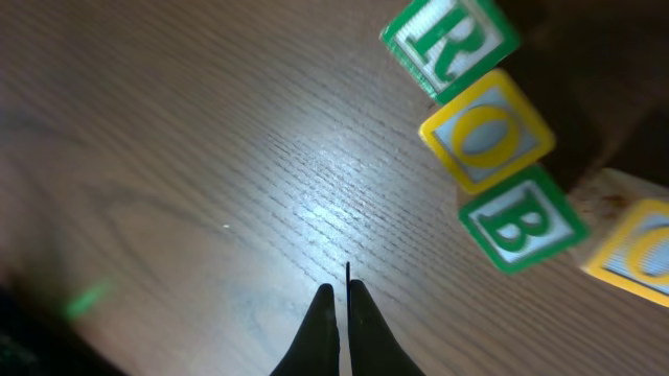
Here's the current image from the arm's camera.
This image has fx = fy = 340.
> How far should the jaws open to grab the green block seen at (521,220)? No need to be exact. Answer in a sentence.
From the image, the width of the green block seen at (521,220) is estimated at 3 centimetres.
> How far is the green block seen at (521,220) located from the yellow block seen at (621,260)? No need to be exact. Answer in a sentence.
The actual distance between the green block seen at (521,220) and the yellow block seen at (621,260) is close to 3 centimetres.
